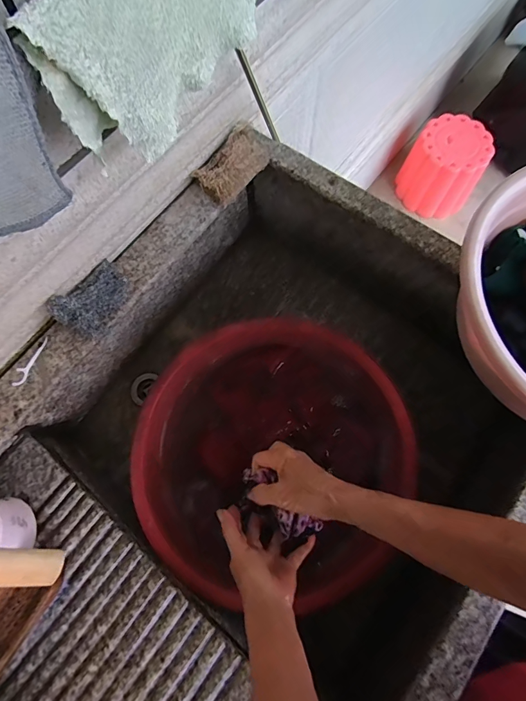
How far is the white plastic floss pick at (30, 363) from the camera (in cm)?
48.5
